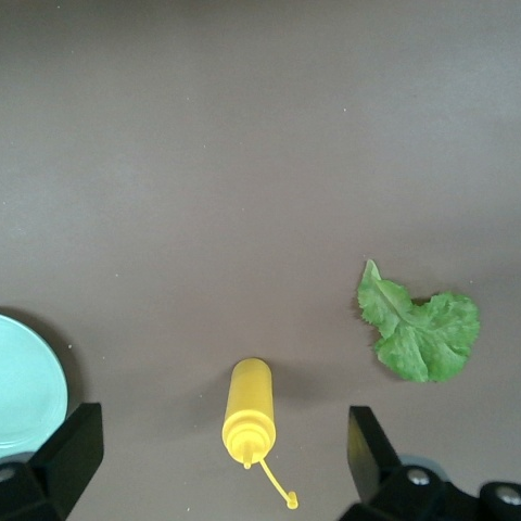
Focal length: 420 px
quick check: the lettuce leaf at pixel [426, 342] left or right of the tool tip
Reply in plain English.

From the hand's current position, the lettuce leaf at pixel [426, 342] is to the right.

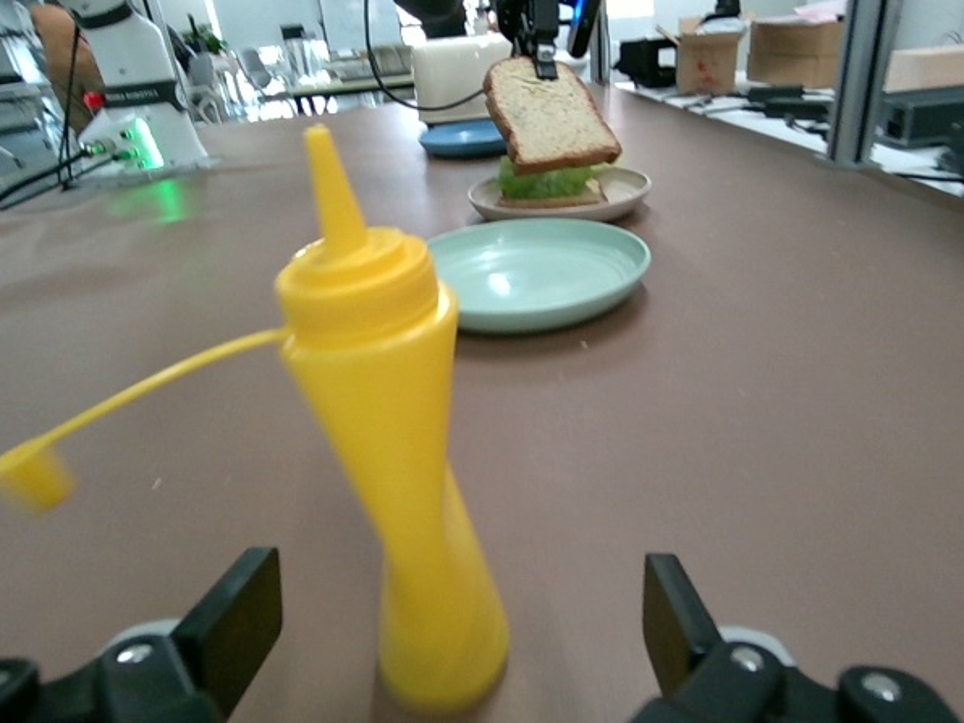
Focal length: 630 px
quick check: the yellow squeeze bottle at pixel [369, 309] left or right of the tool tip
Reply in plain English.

From the hand's current position, the yellow squeeze bottle at pixel [369, 309] is to the left.

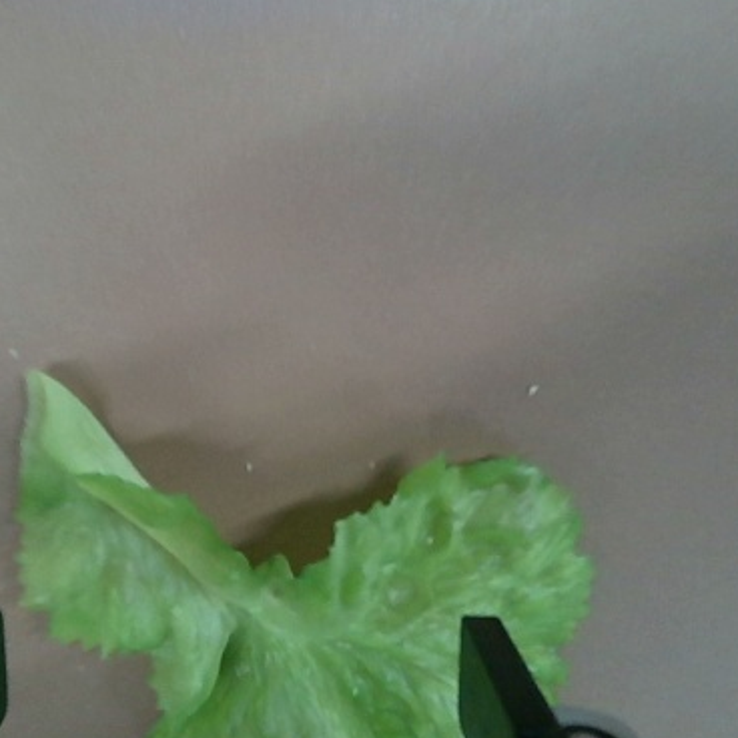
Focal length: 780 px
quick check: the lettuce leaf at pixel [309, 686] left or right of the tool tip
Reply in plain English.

From the hand's current position, the lettuce leaf at pixel [309, 686] is to the right.

